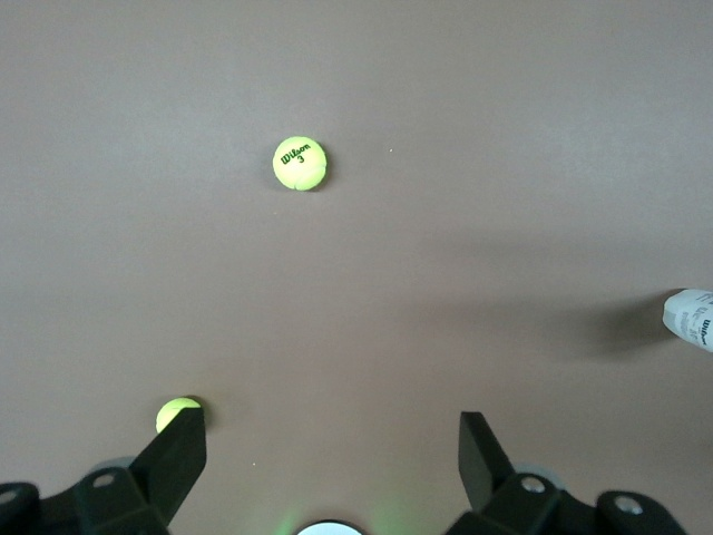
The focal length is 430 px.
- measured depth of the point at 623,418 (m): 0.66
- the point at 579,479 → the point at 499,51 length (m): 0.66
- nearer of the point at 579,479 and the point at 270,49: point at 270,49
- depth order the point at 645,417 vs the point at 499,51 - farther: point at 645,417
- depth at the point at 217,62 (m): 0.58
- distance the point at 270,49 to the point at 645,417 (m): 0.77
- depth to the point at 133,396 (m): 0.68
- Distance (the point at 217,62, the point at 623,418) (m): 0.79
